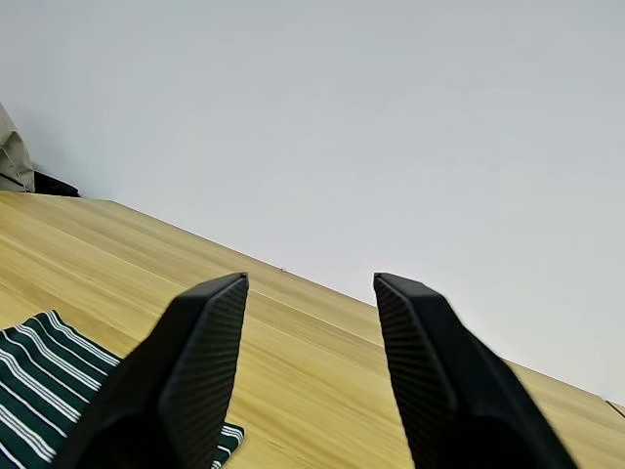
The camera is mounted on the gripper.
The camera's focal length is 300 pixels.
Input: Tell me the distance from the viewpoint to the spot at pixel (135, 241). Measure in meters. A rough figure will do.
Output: 0.71
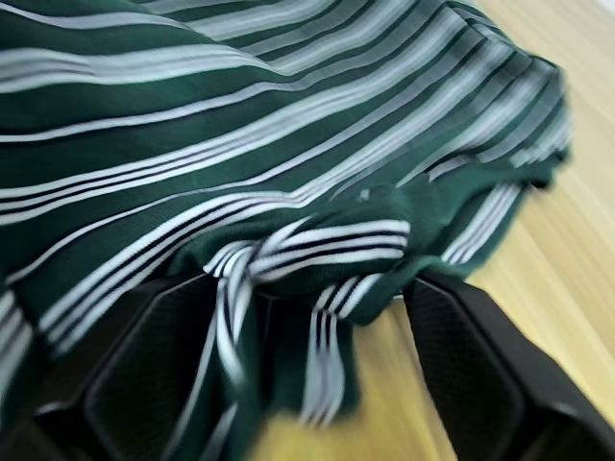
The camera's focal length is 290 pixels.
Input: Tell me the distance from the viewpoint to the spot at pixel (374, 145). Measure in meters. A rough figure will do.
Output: 0.15
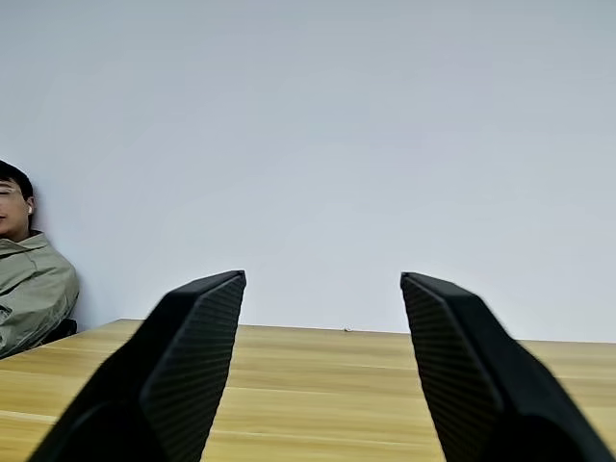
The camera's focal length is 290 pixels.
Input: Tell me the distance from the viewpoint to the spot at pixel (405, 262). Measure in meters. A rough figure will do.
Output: 0.81
